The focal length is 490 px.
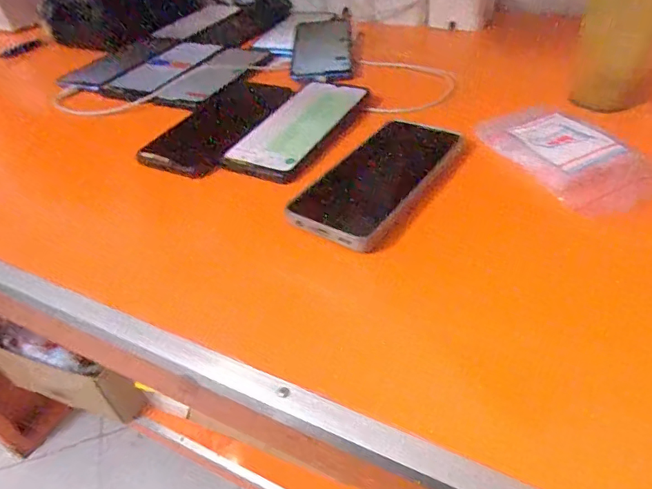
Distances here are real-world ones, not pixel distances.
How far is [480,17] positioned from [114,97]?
52.1cm

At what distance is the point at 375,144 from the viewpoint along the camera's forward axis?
1.442ft

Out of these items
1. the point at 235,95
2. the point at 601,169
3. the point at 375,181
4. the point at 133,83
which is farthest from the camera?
the point at 133,83

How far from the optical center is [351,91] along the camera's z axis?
1.653 feet

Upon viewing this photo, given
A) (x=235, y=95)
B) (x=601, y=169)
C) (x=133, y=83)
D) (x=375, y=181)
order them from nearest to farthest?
(x=601, y=169) → (x=375, y=181) → (x=235, y=95) → (x=133, y=83)

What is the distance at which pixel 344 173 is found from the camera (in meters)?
0.43

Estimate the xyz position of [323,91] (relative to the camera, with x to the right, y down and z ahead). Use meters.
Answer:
(-0.002, -0.160, 0.511)

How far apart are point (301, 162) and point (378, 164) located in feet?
0.23

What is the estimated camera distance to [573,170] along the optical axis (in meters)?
0.37

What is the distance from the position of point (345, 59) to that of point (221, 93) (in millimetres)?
157

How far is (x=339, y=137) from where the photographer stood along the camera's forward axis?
0.46 m

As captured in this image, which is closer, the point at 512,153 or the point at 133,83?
the point at 512,153

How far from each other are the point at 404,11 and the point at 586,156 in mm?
434

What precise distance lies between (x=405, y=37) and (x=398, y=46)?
1.7 centimetres

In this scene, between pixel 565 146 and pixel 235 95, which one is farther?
pixel 235 95

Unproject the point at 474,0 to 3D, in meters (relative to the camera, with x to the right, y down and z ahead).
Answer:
(0.216, -0.354, 0.698)

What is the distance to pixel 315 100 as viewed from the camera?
0.50m

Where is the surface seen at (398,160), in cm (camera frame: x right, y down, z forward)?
(6.8, -7.8, 44.9)

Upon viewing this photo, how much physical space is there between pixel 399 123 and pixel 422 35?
31.1 centimetres

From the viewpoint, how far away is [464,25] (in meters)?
0.70

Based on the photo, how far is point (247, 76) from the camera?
22.92 inches

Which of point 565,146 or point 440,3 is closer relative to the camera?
point 565,146

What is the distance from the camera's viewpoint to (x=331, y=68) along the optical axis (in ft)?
1.90
